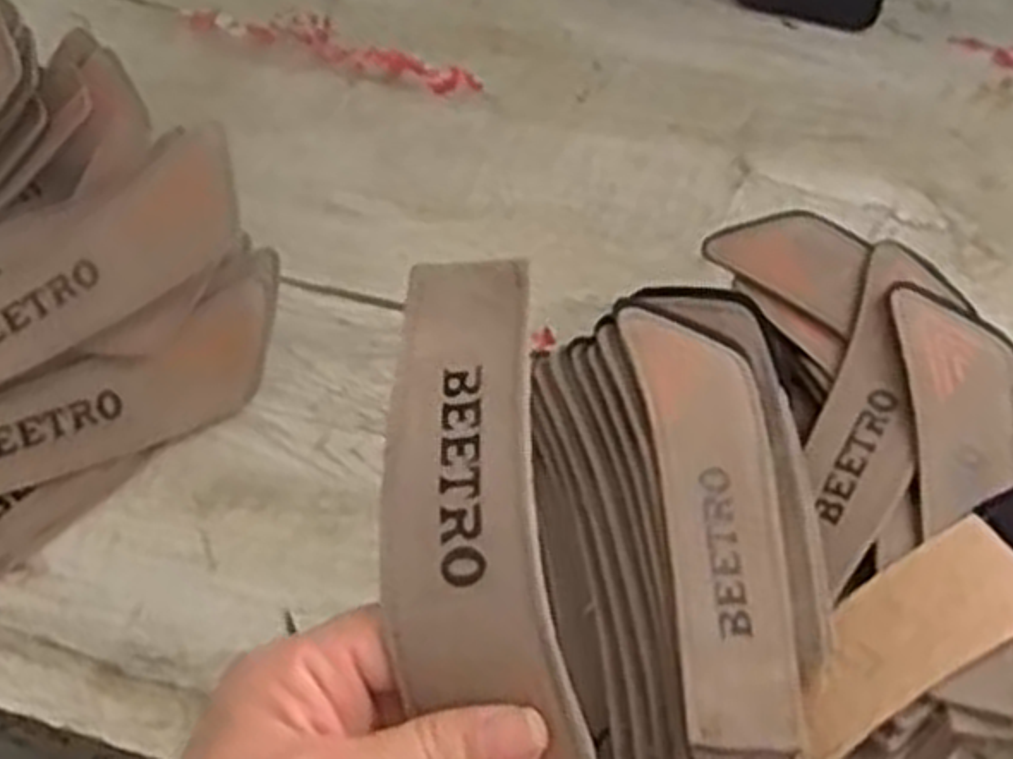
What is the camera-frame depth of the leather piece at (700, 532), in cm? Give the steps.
Opposite edges: (683, 326), (757, 758)
Actual size across the line of sight ≈ 15.4 cm
Size in pixels = √((757 − 683)² + (758 − 326)²) = 438 px
Focal length ≈ 1280 px
Depth = focal length × actual size ÷ size in pixels = 1280 × 15.4 ÷ 438 = 45.0 cm
